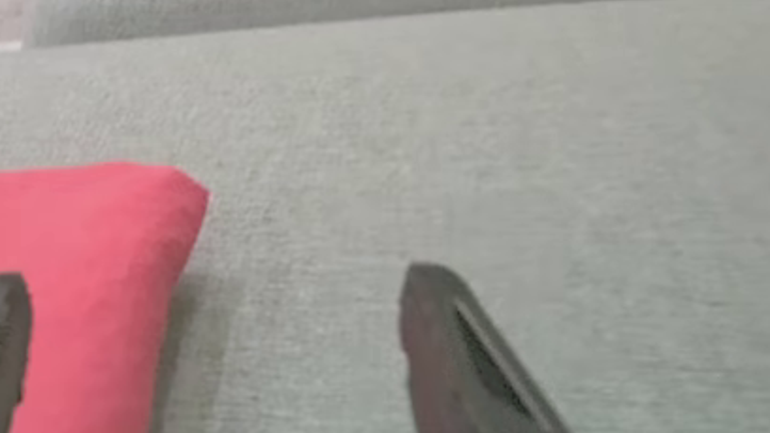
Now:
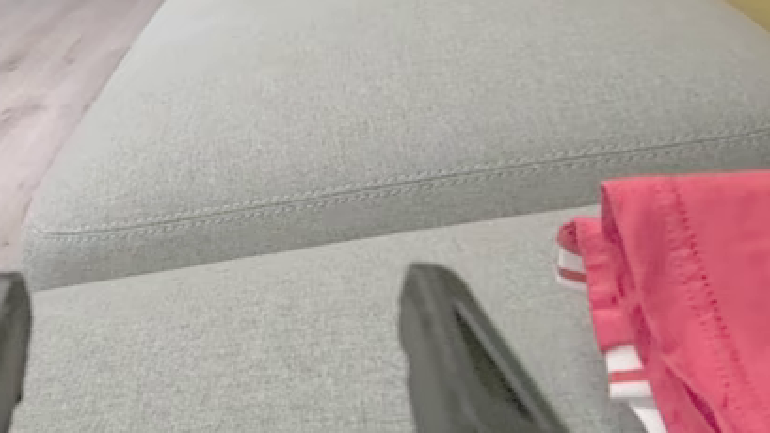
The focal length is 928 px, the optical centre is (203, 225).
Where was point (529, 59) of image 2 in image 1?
out of view
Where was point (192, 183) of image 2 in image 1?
out of view
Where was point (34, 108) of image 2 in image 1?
out of view
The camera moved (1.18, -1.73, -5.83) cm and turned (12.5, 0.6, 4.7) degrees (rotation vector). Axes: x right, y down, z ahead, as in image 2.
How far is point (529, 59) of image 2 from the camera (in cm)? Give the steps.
In image 1: out of view, so can't triangulate
Depth by eye: about 62.0 cm
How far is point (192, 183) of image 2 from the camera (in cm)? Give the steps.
In image 1: out of view, so can't triangulate
Depth by eye: about 60.6 cm
